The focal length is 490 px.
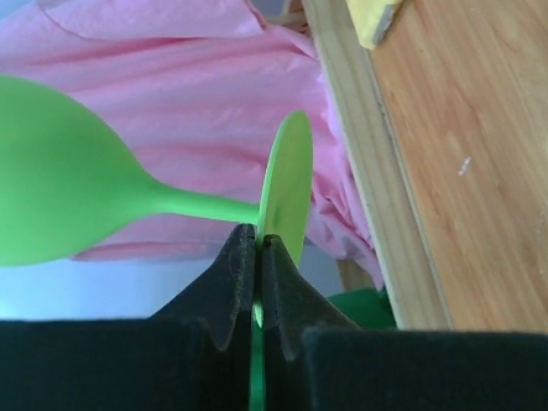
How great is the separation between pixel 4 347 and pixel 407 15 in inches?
17.99

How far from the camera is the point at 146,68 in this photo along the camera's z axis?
1.750 ft

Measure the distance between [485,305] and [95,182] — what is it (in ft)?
1.227

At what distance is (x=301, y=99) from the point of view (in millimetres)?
637

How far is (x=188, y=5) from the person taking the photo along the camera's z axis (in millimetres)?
465

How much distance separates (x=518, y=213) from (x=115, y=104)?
1.412 feet

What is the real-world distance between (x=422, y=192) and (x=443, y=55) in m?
0.156

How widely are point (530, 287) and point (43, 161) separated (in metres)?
0.342

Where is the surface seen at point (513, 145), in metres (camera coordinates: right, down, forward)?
(0.166, -0.042, 0.335)

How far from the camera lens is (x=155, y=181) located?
0.609 ft

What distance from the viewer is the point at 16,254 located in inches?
6.93

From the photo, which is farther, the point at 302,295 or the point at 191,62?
the point at 191,62

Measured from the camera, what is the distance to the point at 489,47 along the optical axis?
0.331 metres

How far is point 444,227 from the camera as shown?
47.1cm

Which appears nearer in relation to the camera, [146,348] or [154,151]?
[146,348]

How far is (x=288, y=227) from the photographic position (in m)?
0.167

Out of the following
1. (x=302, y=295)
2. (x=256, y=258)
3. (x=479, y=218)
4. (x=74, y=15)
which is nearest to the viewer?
(x=302, y=295)

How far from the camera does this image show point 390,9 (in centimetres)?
42.4

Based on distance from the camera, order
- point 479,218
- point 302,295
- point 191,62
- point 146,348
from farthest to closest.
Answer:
point 191,62 → point 479,218 → point 302,295 → point 146,348

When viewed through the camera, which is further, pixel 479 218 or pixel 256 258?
pixel 479 218

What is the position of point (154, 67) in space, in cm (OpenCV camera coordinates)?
(-13.6, -15.6, 53.4)

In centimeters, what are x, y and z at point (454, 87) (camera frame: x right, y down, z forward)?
(14.5, -9.5, 38.6)

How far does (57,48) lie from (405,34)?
347mm
